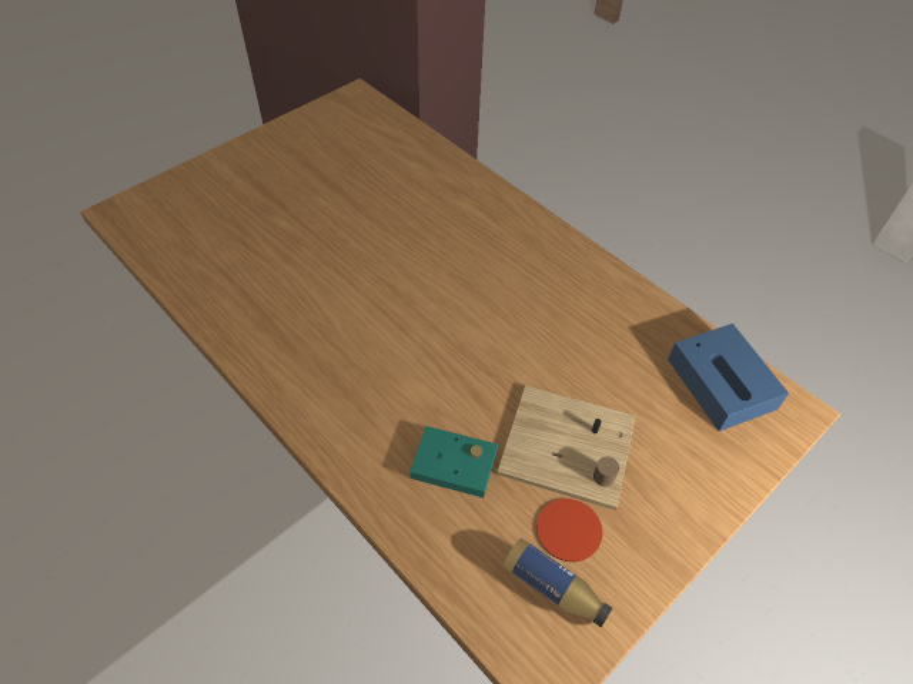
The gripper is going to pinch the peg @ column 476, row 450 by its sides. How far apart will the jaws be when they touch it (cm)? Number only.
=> 1.8
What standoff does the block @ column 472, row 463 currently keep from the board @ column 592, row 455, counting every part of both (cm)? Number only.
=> 1.0
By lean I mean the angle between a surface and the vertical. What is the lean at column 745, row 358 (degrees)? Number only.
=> 90
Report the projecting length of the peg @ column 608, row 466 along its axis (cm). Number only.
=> 3.5
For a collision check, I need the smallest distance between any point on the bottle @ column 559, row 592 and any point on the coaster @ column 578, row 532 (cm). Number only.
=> 2.0
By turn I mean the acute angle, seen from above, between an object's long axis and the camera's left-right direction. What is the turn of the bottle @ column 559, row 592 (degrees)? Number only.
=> 36
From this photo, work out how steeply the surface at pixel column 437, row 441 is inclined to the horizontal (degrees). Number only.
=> 0
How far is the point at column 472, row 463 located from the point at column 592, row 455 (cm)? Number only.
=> 18.8
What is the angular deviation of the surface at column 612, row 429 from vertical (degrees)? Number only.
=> 88
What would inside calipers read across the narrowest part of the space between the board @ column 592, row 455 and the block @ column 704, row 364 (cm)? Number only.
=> 11.6
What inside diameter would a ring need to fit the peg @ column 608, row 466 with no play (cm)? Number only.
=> 3.3
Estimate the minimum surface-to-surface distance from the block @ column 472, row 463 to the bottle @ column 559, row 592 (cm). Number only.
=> 9.0
